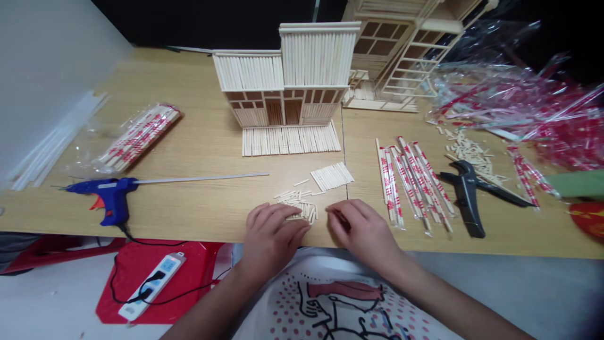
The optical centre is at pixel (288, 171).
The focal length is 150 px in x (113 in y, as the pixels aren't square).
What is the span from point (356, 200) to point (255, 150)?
0.763 ft

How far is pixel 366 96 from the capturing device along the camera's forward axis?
388mm

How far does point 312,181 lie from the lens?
0.298 metres

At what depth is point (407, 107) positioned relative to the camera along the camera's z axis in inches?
14.78

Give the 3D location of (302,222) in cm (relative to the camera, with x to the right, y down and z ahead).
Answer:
(2.2, 10.6, 23.5)

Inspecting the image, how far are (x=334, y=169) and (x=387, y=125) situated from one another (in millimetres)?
214

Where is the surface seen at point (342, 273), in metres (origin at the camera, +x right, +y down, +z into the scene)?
(0.092, 0.230, 0.255)

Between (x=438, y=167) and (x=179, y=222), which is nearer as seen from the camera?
(x=179, y=222)

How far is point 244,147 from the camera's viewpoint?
32.1cm

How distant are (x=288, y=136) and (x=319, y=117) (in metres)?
0.082

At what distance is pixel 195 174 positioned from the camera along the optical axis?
30.4 centimetres

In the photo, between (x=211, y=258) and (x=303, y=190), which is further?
(x=211, y=258)

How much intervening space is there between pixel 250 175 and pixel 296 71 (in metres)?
0.242

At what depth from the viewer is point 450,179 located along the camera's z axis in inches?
12.34

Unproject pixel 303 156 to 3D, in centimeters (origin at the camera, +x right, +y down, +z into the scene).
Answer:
(3.3, -4.3, 32.1)

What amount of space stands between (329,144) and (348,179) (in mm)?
108

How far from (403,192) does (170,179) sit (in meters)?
0.470

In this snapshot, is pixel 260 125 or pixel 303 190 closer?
pixel 303 190

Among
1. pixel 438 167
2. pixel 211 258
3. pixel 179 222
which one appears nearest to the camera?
pixel 179 222

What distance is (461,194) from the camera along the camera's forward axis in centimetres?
29.7

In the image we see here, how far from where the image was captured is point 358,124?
362mm

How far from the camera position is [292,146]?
0.324 m

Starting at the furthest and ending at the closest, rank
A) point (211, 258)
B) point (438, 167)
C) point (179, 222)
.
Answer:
1. point (211, 258)
2. point (438, 167)
3. point (179, 222)
